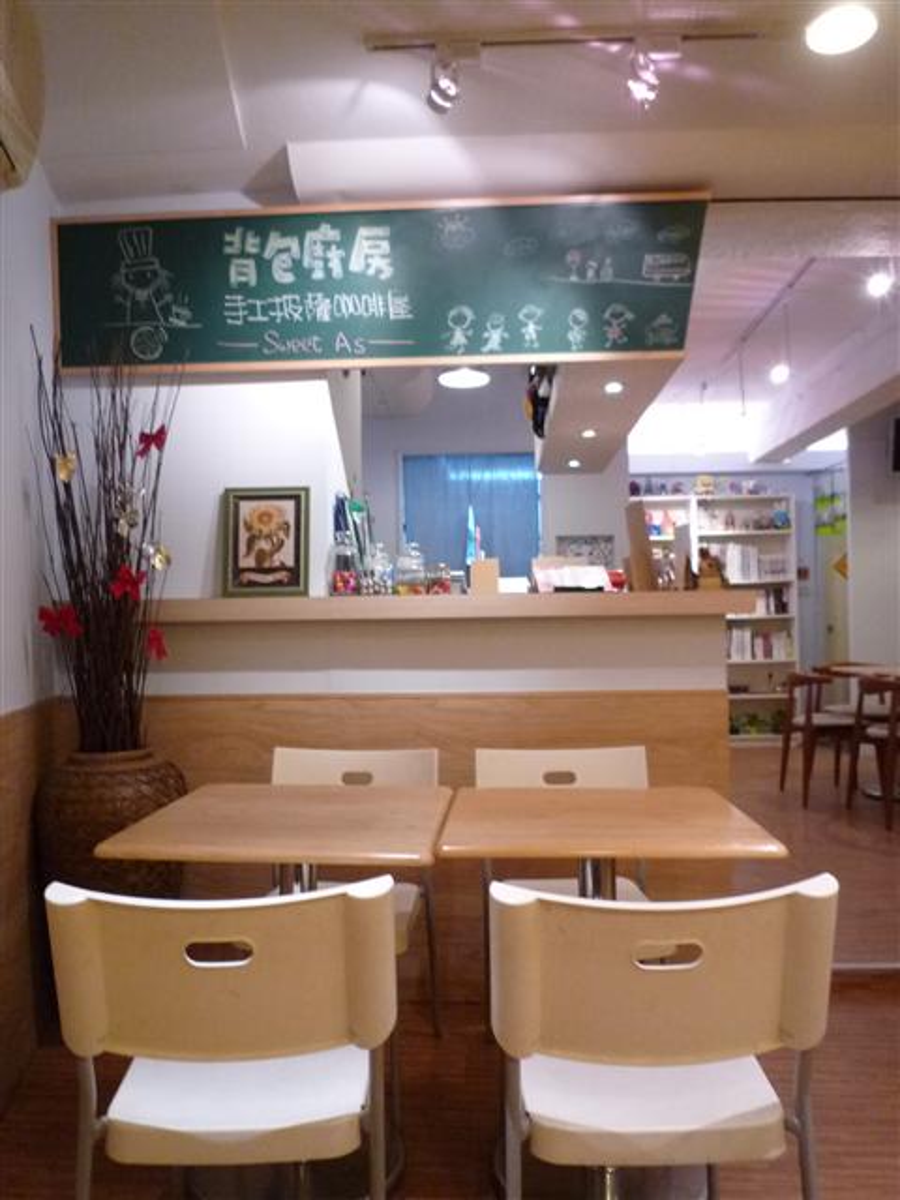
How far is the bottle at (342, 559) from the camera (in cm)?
247.0
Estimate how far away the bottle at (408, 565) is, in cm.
263.1
